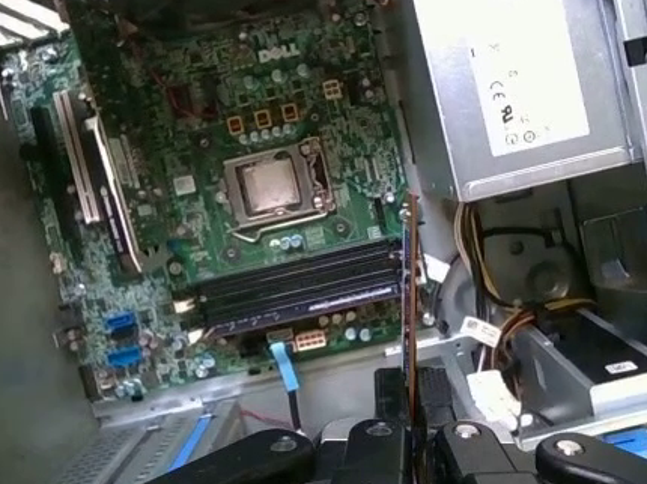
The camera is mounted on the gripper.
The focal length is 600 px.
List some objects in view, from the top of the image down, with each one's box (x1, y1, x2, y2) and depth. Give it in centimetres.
1. green motherboard: [3, 0, 406, 398], 39.5 cm
2. silver CPU processor: [224, 138, 333, 230], 39.1 cm

